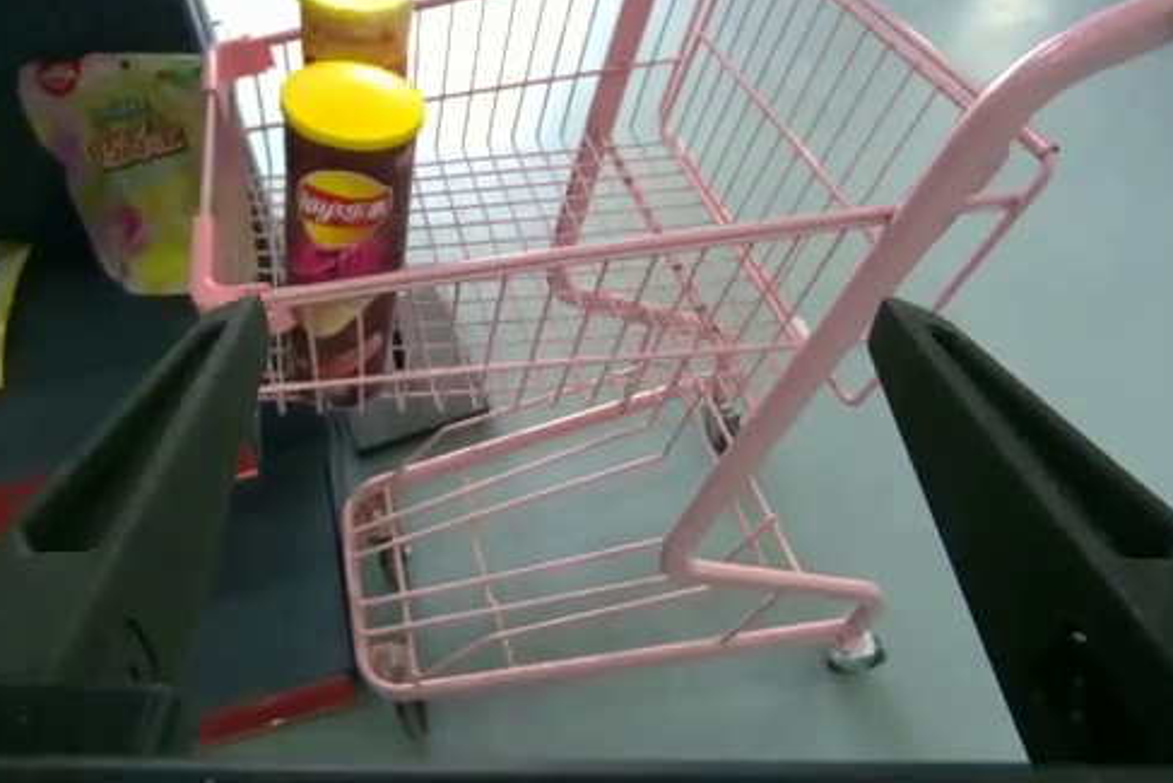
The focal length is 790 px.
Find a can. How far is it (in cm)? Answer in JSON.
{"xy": [355, 10], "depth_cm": 44.7}
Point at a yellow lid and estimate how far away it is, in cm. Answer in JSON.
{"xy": [350, 104], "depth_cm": 36.8}
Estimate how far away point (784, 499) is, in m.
1.192
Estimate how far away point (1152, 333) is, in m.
1.441
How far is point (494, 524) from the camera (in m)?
1.153
